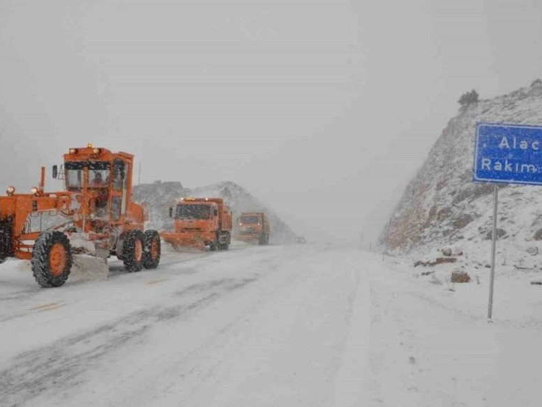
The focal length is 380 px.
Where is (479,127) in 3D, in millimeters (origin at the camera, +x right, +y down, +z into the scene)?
(3545, -1288, 6566)

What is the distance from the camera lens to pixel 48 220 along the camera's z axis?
3394 cm

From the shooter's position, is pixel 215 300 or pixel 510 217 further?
pixel 510 217

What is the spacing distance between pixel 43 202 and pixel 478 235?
15936 millimetres

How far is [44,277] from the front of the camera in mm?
7393

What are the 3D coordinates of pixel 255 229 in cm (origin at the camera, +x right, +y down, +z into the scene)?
(-131, 220, 3180)

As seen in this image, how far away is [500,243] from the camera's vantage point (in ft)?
46.1

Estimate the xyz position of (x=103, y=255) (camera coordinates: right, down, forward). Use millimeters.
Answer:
(-4544, 1402, 10302)

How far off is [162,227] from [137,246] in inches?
1128

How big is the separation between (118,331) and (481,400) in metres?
4.01

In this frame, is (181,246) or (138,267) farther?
(181,246)

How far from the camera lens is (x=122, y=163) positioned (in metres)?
11.0

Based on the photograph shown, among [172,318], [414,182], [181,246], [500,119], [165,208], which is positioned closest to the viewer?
[172,318]

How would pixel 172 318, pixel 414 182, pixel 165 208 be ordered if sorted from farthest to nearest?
pixel 165 208
pixel 414 182
pixel 172 318

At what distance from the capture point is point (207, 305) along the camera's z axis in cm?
645

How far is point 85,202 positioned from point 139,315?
16.3 feet

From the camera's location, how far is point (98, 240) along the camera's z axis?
987 cm

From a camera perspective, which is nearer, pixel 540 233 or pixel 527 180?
pixel 527 180

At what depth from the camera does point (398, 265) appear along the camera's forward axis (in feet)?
49.4

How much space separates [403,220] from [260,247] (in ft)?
35.3

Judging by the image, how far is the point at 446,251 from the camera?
554 inches

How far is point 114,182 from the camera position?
34.8 ft

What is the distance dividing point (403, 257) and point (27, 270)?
17.0m
